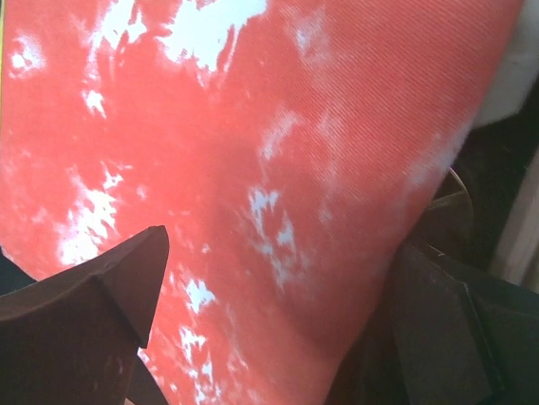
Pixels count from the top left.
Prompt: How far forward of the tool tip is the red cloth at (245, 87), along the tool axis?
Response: 0.043 m

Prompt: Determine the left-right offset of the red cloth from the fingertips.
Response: Left 0.010 m

